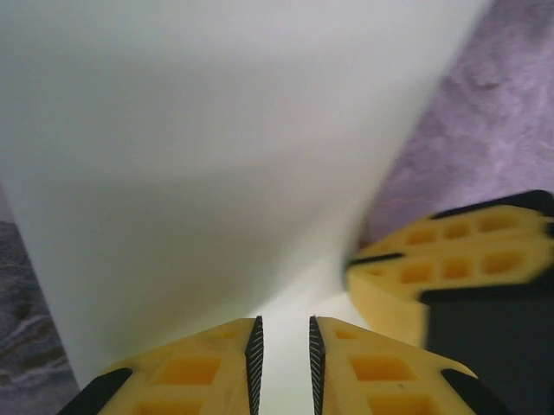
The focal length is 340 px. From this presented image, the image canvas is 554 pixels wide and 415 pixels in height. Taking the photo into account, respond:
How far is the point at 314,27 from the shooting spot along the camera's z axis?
0.100 m

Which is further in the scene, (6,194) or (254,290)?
(254,290)

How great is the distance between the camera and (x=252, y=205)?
0.098 metres

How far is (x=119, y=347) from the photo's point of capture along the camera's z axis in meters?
0.082

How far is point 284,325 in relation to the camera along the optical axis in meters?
0.112

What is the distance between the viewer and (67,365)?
7.5 centimetres

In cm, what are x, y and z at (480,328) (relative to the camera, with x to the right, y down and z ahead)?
(5.1, 3.1, 8.7)

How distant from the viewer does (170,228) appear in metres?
0.084

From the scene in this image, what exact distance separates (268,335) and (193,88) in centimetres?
7.6

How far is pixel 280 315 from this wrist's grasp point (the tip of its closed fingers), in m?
0.018

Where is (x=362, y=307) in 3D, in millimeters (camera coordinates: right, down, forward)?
(29, 36, 123)

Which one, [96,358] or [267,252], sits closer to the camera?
[96,358]

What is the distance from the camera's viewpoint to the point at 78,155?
69 millimetres

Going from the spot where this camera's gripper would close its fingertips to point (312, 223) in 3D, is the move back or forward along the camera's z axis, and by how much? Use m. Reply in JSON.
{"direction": "forward", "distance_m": 0.022}

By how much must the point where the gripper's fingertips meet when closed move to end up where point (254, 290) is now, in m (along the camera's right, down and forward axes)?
(-0.010, -0.010, 0.011)

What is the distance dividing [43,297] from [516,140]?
0.846 feet

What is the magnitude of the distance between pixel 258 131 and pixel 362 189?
0.170ft

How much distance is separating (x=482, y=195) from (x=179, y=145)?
0.610ft

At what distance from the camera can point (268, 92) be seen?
0.094 meters

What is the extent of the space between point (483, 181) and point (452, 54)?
82 millimetres

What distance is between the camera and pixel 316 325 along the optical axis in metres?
0.082

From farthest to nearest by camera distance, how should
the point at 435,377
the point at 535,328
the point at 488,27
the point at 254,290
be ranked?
1. the point at 488,27
2. the point at 254,290
3. the point at 535,328
4. the point at 435,377

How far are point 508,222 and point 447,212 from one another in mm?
23

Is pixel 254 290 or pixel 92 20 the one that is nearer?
pixel 92 20

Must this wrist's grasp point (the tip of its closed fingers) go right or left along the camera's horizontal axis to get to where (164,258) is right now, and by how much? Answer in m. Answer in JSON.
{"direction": "left", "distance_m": 0.030}

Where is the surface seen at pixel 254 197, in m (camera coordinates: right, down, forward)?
(-0.008, -0.003, 0.098)

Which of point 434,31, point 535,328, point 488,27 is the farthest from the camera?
point 488,27
